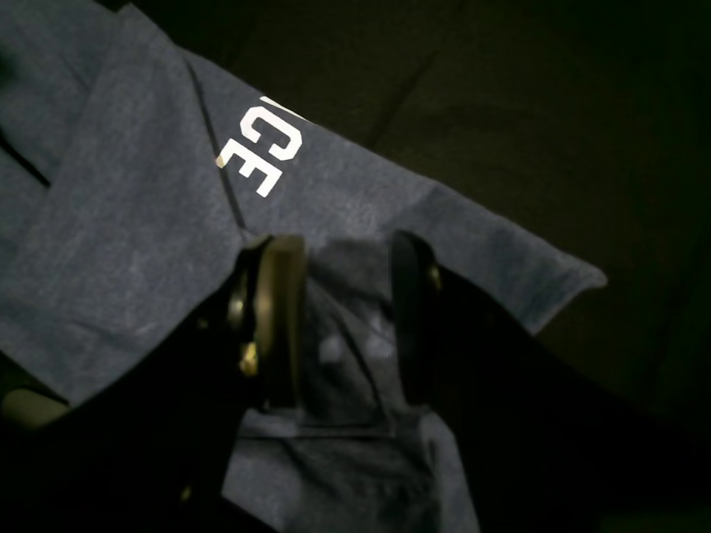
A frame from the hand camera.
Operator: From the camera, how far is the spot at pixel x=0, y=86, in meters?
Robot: 0.201
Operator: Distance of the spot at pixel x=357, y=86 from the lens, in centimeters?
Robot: 23.6
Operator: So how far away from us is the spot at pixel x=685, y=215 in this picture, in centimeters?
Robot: 26.7
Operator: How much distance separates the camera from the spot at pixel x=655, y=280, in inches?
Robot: 10.1
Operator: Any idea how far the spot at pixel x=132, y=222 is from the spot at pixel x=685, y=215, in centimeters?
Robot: 33.3
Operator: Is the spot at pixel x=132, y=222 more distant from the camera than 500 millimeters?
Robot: no
